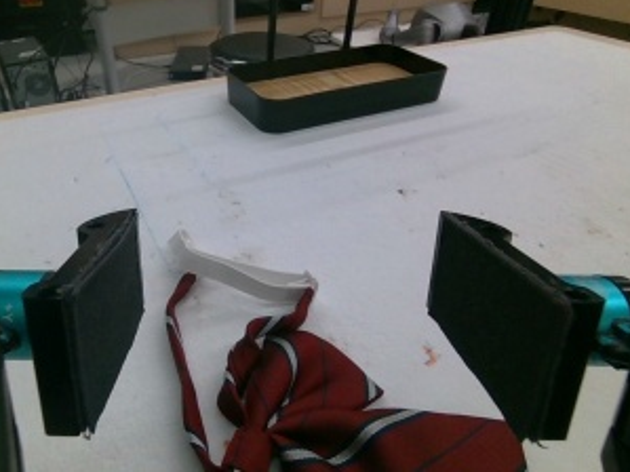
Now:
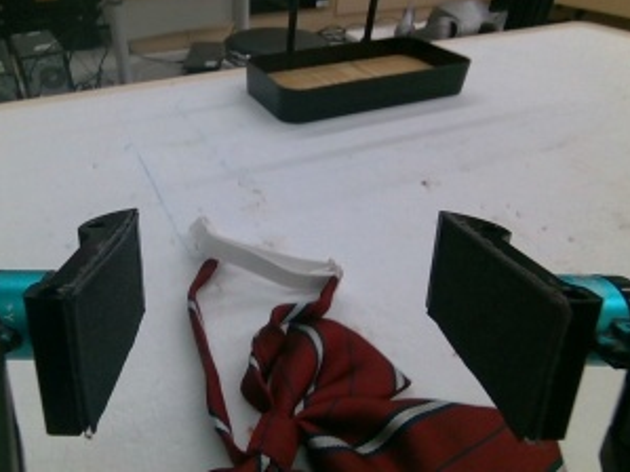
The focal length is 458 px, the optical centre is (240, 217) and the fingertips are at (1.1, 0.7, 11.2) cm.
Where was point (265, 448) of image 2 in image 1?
[238, 462]
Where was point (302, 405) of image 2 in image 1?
[275, 418]
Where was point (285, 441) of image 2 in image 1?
[258, 455]
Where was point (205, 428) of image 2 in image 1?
[181, 443]
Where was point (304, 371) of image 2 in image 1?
[278, 384]
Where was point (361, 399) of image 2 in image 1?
[334, 410]
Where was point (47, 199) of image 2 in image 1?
[28, 214]
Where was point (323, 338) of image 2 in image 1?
[297, 350]
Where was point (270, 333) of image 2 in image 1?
[245, 347]
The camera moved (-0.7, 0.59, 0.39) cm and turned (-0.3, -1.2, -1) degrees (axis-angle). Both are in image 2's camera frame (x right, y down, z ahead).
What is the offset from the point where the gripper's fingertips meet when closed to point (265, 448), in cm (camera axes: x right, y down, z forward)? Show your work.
In image 1: (238, 462)
Lens distortion: small
With the camera's turn undone = (238, 462) rotated by (0.3, 1.2, 1) degrees = (243, 459)
Disparity in x = 243 − 265 = -22 px
Pixels from centre = 243 − 240 = 3 px
Depth = (focal length × move right − pixels from centre × move ahead) / disparity = (458 × (-0.7) − 3 × 0.39) / (-22) = (-320.6 − 1.17) / (-22) = -321.77 / (-22) = 14.6 cm
Right of the camera = (x − centre x) × depth / focal length = (265 − 240) × 14.6 / 458 = 0.8 cm
Down from the camera = (y − centre y) × depth / focal length = (448 − 217) × 14.6 / 458 = 7.4 cm
From the fingertips = (right, down, depth) − fingertips = (0.8, 7.4, 14.6) − (1.1, 0.7, 11.2) = (-0.3, 6.7, 3.4) cm
Would closing now pinch that exact spot? no
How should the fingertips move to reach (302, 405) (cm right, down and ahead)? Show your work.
In image 1: (275, 418)
Lens distortion: small
With the camera's turn undone = (275, 418) rotated by (0.3, 1.2, 1) degrees = (281, 416)
Disparity in x = 281 − 302 = -21 px
Pixels from centre = 281 − 240 = 41 px
Depth = (focal length × move right − pixels from centre × move ahead) / disparity = (458 × (-0.7) − 41 × 0.39) / (-21) = (-320.6 − 15.99) / (-21) = -336.59 / (-21) = 16.0 cm
Right of the camera = (x − centre x) × depth / focal length = (302 − 240) × 16.0 / 458 = 2.2 cm
Down from the camera = (y − centre y) × depth / focal length = (405 − 217) × 16.0 / 458 = 6.6 cm
From the fingertips = (right, down, depth) − fingertips = (2.2, 6.6, 16.0) − (1.1, 0.7, 11.2) = (1.1, 5.9, 4.8) cm
Would closing now pinch that exact spot? no
